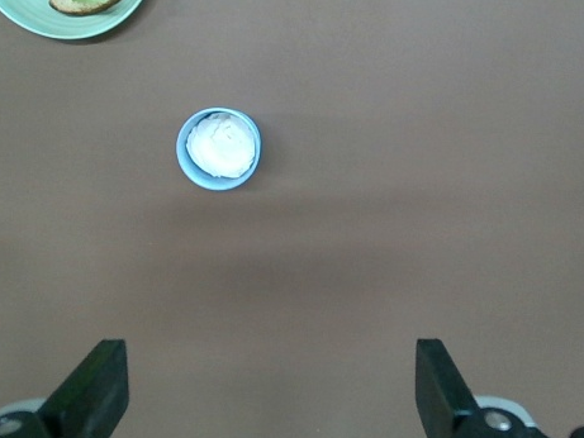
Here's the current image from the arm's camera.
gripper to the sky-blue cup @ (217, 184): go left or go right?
left
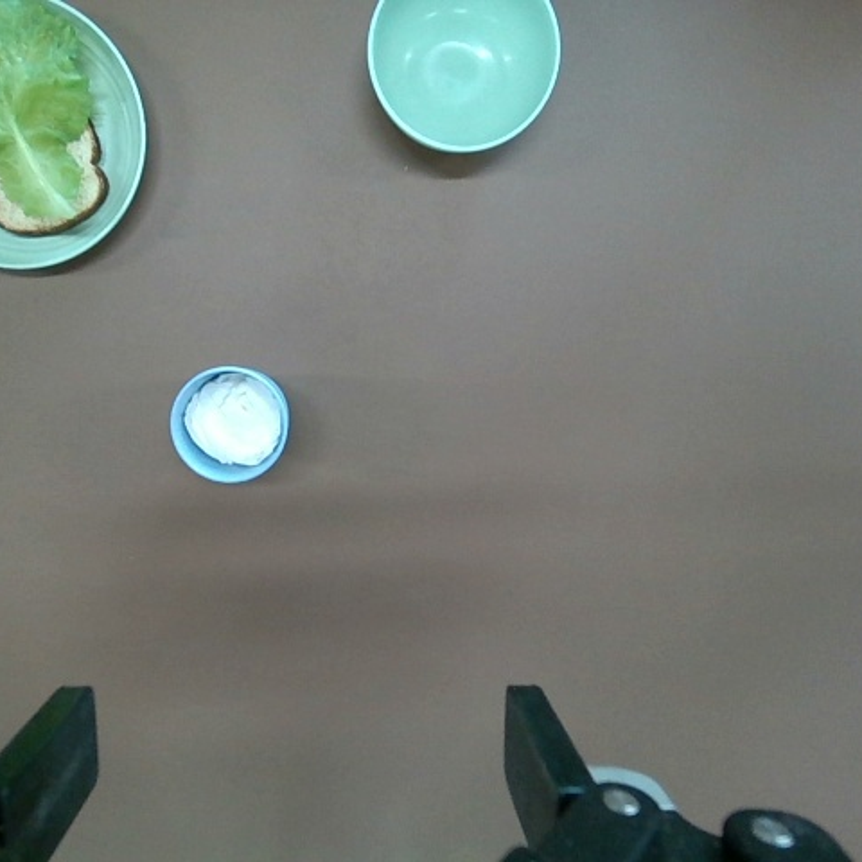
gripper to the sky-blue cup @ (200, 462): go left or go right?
left
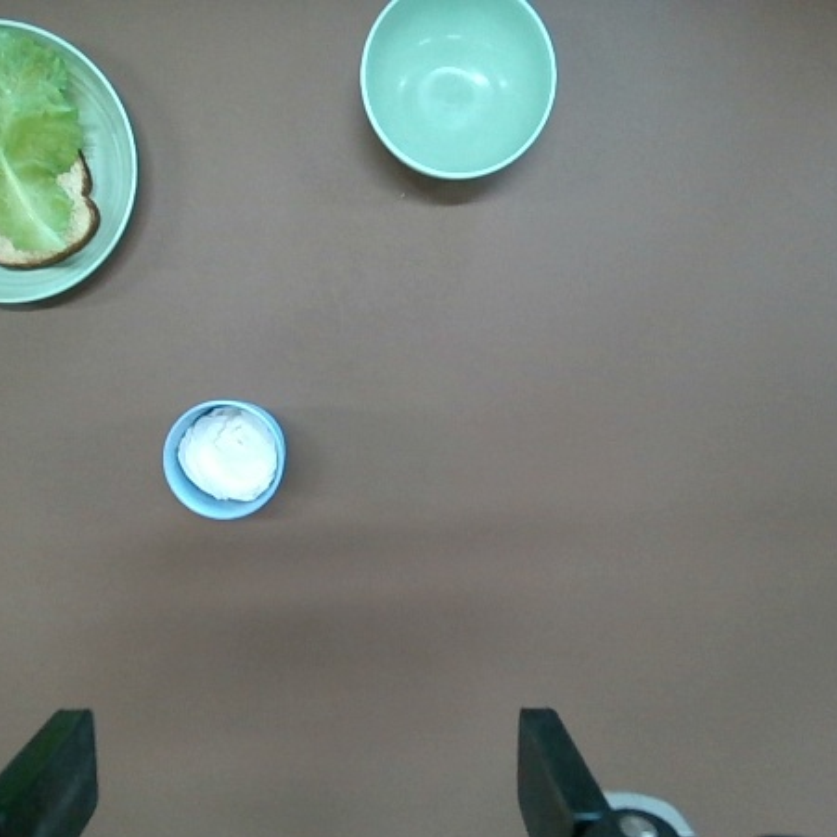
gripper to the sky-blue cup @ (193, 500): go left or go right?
left
